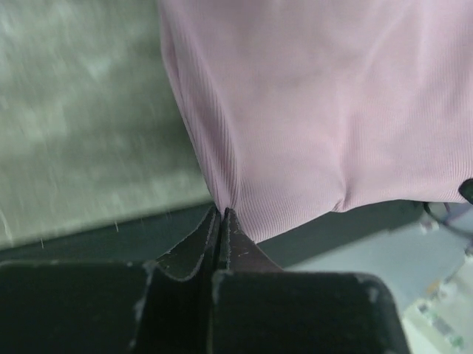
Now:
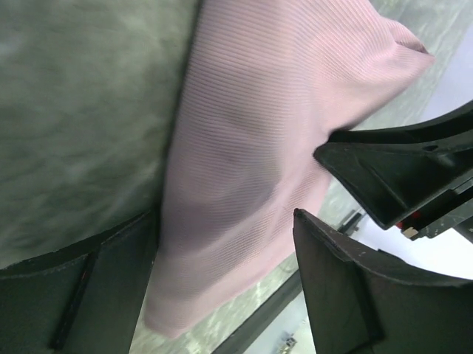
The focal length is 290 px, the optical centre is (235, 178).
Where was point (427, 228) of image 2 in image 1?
out of view
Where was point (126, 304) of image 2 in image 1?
on the gripper
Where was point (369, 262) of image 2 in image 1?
on the gripper
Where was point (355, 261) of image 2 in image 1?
on the gripper
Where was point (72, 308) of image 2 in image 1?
on the gripper
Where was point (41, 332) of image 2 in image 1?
on the gripper
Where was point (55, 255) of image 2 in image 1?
on the gripper
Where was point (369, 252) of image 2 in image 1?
on the gripper
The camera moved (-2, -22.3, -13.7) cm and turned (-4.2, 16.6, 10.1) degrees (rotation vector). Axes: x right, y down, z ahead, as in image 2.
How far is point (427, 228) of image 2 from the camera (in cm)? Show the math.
Same point in image 1: out of view, so can't triangulate
Estimated depth ≈ 19.9 cm
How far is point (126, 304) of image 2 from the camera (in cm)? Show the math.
Same point in image 1: it moves with the camera, so can't triangulate
Estimated depth ≈ 10.8 cm
